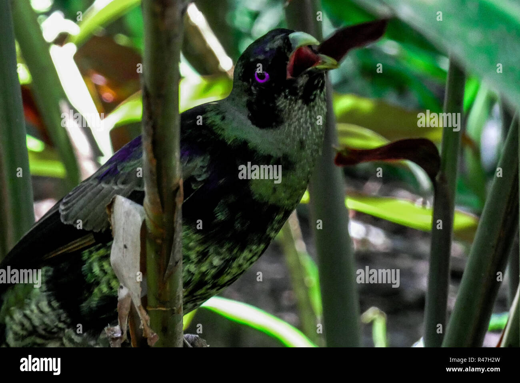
Operator: I'm trying to figure out if the green leaf located at (407,213) or point (247,189) is closer to the camera. Which?
Robot: point (247,189)
Operator: Could you estimate how far the dark red leaf located at (396,152) is from the camera? Answer in cm. Leave out the unit.
Robot: 47
Operator: Along the viewing direction, how far away is the thin branch located at (443,214)? Answer in cm. Leave out the unit.
Robot: 47
Operator: Quick one: point (493,273) or point (216,146), which is farther out from the camera?
Robot: point (216,146)
Operator: Where along the depth axis is point (29,282), counting from the camera? Answer in cm. Leave out the unit.
Robot: 55
Operator: Checking: how far is the thin branch located at (443,214) from the green leaf located at (407,213)? Answer in cm. Leave out the unit.
Robot: 20
